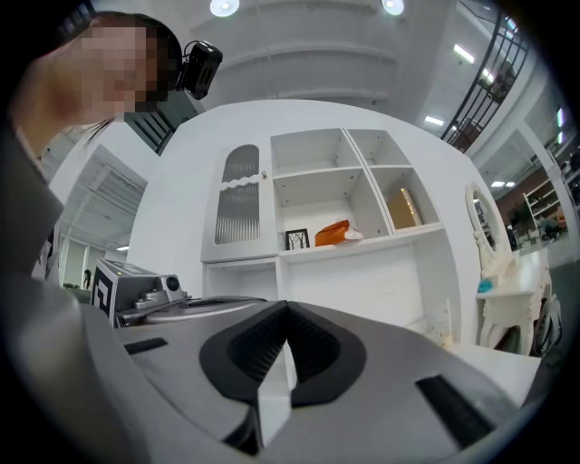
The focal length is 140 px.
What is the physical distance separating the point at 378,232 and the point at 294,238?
368 mm

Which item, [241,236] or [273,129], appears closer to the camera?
[241,236]

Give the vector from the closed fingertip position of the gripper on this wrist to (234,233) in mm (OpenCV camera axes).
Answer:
(-189, -48, 354)

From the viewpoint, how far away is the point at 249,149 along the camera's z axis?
1.969 ft

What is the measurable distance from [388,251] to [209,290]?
0.806 m

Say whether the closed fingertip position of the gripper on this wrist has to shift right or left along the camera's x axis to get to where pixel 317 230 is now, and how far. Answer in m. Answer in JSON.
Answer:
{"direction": "right", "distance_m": 0.146}

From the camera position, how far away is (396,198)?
0.576 m

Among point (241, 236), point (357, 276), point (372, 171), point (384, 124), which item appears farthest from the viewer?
point (384, 124)

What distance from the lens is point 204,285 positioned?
0.416 m

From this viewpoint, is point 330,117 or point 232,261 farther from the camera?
point 330,117

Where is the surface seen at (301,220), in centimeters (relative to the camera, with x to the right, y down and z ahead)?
(5.9, -5.8, 70.8)

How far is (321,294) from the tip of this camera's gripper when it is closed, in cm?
54.6

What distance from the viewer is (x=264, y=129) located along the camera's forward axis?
1.046 meters

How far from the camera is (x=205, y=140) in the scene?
1156 mm

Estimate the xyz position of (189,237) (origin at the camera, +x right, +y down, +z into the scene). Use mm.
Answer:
(-638, 38, 757)

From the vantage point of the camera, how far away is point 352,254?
0.606 metres

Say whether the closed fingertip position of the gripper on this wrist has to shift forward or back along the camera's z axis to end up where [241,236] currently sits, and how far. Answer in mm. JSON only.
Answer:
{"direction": "forward", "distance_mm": 344}

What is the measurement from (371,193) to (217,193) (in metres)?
0.628

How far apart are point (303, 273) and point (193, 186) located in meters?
1.027

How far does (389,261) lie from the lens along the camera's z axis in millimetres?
585

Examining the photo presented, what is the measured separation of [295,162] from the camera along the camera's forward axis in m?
0.809

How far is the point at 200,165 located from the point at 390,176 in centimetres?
136.6

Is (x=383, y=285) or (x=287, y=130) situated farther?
(x=287, y=130)

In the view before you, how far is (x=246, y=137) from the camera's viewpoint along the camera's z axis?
1036mm

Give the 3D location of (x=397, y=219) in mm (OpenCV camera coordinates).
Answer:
(550, -62, 595)

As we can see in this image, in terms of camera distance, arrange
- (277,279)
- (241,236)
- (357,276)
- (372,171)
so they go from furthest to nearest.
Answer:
(357,276), (372,171), (241,236), (277,279)

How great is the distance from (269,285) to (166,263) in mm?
750
